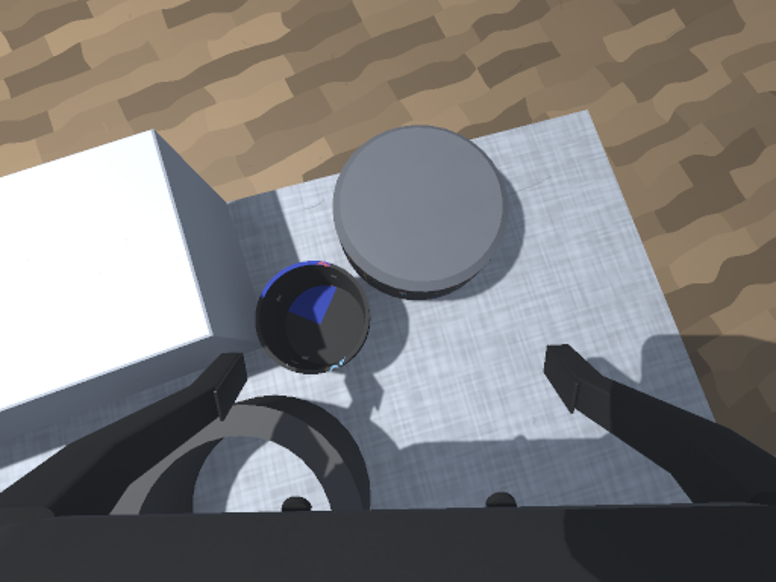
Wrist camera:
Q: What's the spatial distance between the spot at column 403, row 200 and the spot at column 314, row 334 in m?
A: 0.083 m
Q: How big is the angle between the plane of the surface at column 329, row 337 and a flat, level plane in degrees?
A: 0 deg
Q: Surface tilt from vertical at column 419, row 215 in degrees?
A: 90 deg
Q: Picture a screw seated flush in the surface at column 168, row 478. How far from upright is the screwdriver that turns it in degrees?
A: 90 deg
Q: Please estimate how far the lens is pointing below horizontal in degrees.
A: 80 deg
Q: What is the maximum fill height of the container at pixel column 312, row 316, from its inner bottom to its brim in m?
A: 0.037 m
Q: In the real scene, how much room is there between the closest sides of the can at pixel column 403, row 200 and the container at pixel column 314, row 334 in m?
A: 0.006 m
